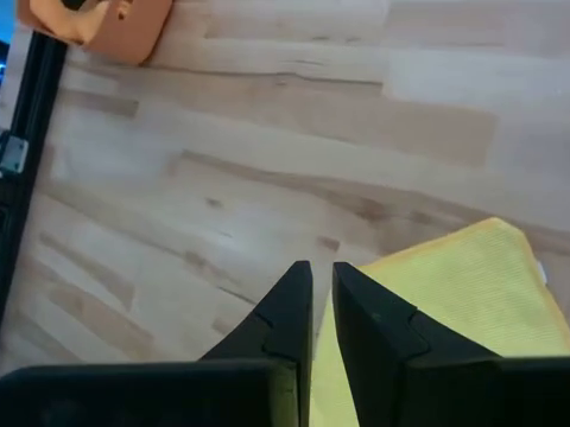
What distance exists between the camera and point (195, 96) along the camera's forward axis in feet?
1.484

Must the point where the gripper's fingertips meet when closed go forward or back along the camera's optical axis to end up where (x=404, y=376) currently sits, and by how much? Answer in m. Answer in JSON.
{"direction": "back", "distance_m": 0.049}

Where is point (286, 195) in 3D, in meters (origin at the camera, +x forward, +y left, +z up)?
(0.378, -0.002, 0.018)

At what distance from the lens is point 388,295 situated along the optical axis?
0.082 m

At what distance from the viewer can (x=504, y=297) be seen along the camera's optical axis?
10.75 inches

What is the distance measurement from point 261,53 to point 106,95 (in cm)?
26.1

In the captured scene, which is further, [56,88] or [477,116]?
[56,88]

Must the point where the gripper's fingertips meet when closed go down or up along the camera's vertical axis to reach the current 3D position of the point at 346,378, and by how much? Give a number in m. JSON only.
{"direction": "down", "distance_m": 0.123}

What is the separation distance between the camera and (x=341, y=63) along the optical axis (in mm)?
359

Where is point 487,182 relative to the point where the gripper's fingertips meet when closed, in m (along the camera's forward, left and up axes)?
(0.179, -0.140, 0.042)

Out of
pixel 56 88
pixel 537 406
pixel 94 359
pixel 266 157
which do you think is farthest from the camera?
pixel 56 88

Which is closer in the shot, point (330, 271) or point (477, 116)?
point (477, 116)

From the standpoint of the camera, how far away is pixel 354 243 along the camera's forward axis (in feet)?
1.110

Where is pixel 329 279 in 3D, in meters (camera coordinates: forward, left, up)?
(0.347, -0.040, -0.059)

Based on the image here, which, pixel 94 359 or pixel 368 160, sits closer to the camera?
pixel 368 160

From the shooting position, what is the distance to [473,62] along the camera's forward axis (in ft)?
0.984

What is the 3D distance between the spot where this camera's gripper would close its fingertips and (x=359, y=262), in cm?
23.2

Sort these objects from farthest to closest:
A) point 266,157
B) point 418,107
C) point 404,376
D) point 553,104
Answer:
point 266,157 → point 418,107 → point 553,104 → point 404,376

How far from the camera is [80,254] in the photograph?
54.0cm

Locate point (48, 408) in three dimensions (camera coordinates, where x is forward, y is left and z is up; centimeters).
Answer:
(3.5, 2.1, -1.8)

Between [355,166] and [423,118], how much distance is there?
2.72 inches

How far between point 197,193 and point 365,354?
1.247 feet

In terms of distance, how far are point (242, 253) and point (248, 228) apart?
26 millimetres

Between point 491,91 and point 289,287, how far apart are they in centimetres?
28.1

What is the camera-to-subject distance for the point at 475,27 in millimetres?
301

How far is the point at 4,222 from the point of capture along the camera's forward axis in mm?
612

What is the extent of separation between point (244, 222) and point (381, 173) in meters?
0.150
